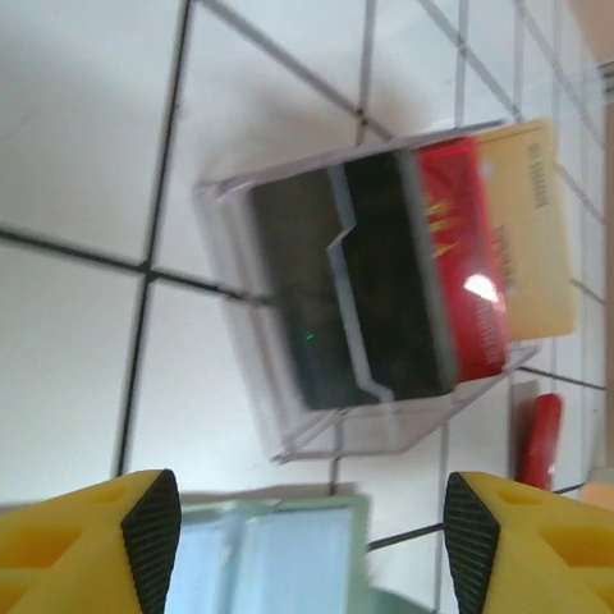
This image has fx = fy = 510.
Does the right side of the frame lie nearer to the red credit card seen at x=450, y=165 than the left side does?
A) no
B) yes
B
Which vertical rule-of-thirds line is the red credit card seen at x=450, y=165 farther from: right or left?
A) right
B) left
B
